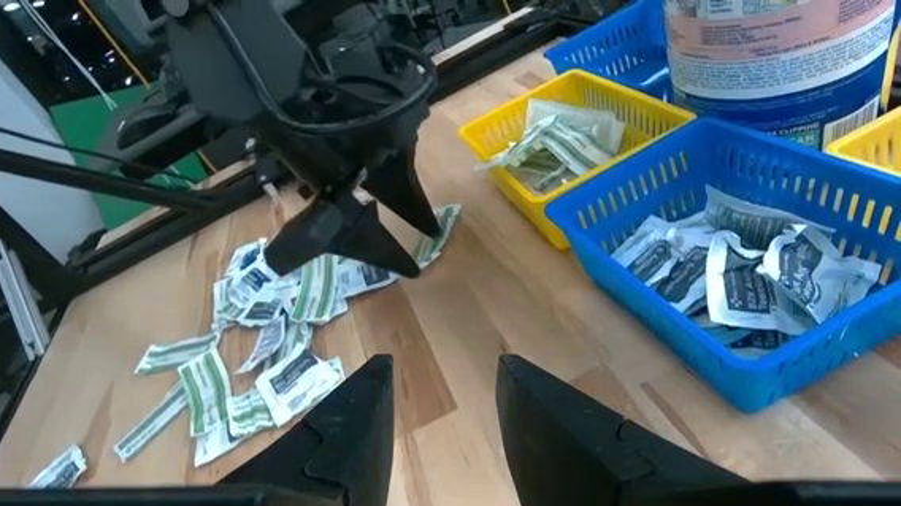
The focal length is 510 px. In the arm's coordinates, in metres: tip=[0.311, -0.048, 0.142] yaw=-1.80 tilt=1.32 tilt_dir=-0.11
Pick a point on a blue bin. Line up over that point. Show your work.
Blue bin: at (751, 262)
Where the gripper would land: below the picture
Error right in the picture: about 0.115 m
Error up in the picture: about 0.118 m
Picture right, in the arm's axes = (cos(yaw), sin(yaw)) = (cos(-1.80), sin(-1.80)) = (-0.227, -0.974)
Picture up, in the arm's axes = (-sin(yaw), cos(yaw)) = (0.974, -0.227)
Move = error right * picture right + error up * picture up = 0.115 * (-0.227, -0.974) + 0.118 * (0.974, -0.227) = (0.089, -0.139) m
New position = tip + move = (0.311, -0.048) + (0.089, -0.139) = (0.400, -0.187) m
Distance to move = sqrt(0.089^2 + (-0.139)^2) = 0.165 m
Lined up to begin with (within 0.02 m)? 0.165 >= 0.02, so no
